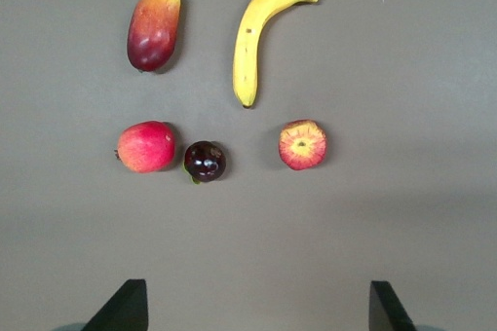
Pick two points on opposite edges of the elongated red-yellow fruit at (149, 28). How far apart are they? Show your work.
Physical span ≈ 6.2 cm
Edge pixels: (130, 25), (175, 32)
Apparent span = √((175 - 130)² + (32 - 25)²) = 46 px
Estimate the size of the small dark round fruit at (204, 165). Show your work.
Physical span ≈ 5.9 cm
Edge pixels: (204, 141), (204, 182)
Apparent span = 182 - 141 = 41 px
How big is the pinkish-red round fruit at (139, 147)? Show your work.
Physical span ≈ 7.8 cm
Edge pixels: (117, 147), (174, 147)
Apparent span = 174 - 117 = 57 px
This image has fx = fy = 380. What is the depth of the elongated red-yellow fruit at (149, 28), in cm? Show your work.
Depth = focal length × physical span / apparent span = 380 × 6.2 / 46 = 51.2 cm
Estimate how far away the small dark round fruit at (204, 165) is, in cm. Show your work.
Depth = focal length × physical span / apparent span = 380 × 5.9 / 41 = 54.7 cm
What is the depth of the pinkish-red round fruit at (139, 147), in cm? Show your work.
Depth = focal length × physical span / apparent span = 380 × 7.8 / 57 = 52.0 cm
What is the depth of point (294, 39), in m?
0.56
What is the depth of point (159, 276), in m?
0.61
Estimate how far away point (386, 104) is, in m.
0.56
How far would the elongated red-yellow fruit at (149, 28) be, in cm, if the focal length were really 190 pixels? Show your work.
Depth = focal length × physical span / apparent span = 190 × 6.2 / 46 = 25.6 cm
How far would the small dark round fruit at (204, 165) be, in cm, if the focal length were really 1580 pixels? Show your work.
Depth = focal length × physical span / apparent span = 1580 × 5.9 / 41 = 227.4 cm
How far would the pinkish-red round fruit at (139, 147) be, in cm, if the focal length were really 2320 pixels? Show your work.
Depth = focal length × physical span / apparent span = 2320 × 7.8 / 57 = 317.5 cm
